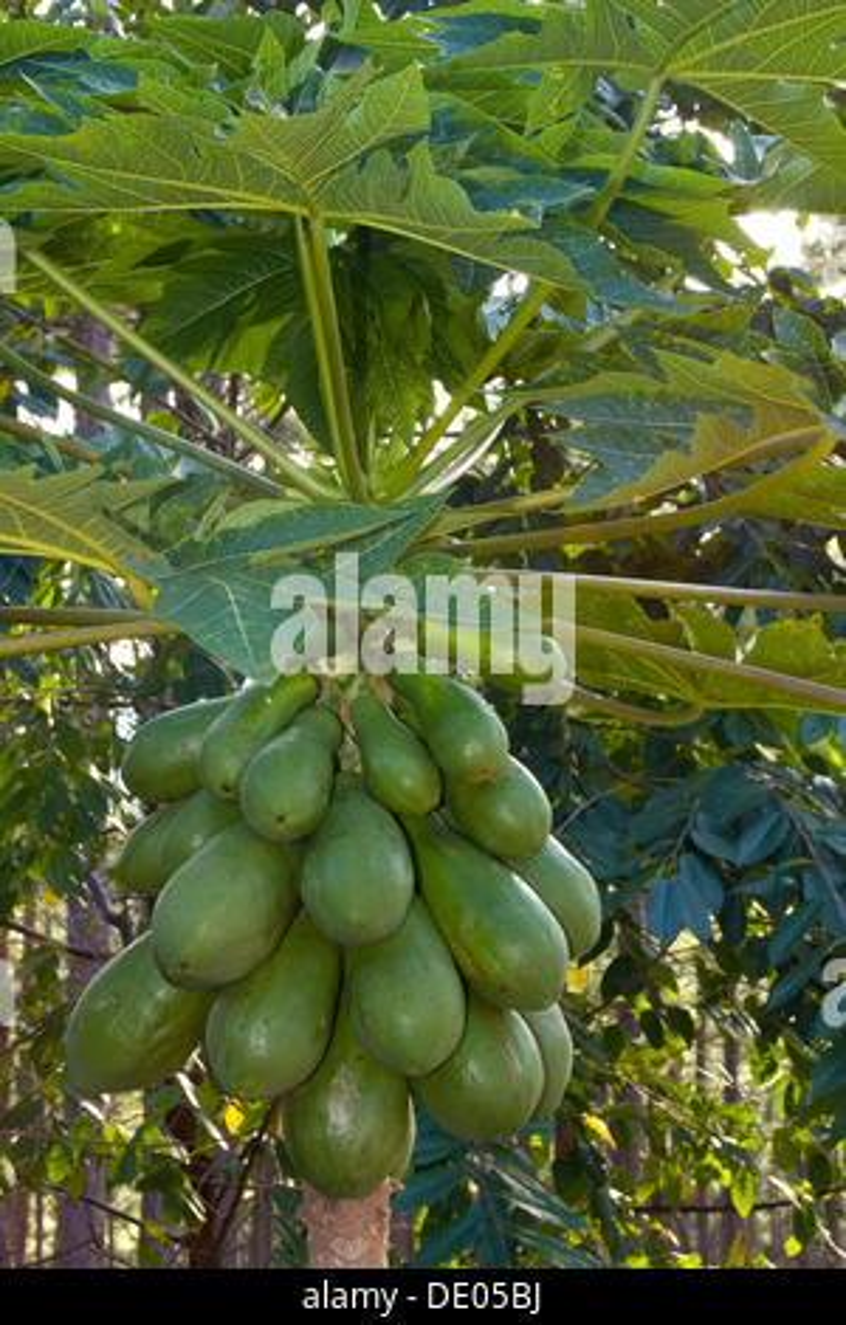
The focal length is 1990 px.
Which is further into the scene, the green papaya at (348, 1120) or the stem at (528, 300)? Reply in plain English.
Farther: the stem
need width of the cluster of papaya fruit
Round it. Reply in plain English.
0.5m wide.
Is the green papaya at (348, 1120) small enough across to fit a 0.068m opening? (yes/no)
No
